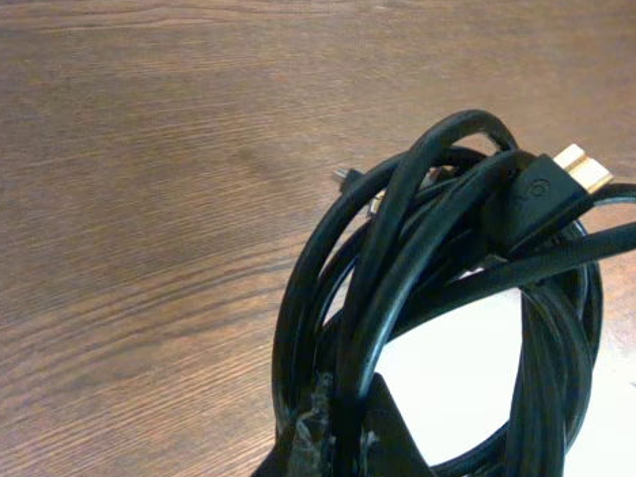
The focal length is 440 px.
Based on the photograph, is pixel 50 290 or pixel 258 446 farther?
pixel 258 446

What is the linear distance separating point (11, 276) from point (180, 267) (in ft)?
0.231

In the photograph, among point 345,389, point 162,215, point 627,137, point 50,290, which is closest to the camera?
point 345,389

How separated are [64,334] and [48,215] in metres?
0.056

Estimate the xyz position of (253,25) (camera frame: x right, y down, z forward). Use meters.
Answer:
(-0.037, -0.125, 0.262)

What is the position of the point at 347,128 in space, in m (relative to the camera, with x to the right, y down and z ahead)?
(0.019, -0.070, 0.280)

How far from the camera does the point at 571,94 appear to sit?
0.371m

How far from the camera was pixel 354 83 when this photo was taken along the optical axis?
285 millimetres

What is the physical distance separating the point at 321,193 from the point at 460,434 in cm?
18.6

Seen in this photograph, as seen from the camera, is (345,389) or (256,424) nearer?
(345,389)

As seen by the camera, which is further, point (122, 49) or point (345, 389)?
point (122, 49)

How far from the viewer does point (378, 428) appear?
2.65 inches

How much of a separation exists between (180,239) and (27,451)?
0.112m

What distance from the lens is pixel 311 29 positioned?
0.909 feet

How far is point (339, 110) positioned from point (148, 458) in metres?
0.218

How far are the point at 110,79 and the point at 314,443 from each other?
0.736 ft

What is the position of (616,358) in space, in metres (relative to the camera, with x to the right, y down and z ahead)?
(0.259, 0.104, 0.360)

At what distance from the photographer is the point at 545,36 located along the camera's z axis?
1.200 feet

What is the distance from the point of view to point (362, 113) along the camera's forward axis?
11.22 inches

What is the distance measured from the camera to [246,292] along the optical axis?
0.803 feet

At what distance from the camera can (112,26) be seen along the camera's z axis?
9.17 inches

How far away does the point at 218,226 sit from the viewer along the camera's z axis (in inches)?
9.56

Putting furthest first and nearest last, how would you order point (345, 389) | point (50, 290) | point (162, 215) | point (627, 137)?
point (627, 137)
point (162, 215)
point (50, 290)
point (345, 389)
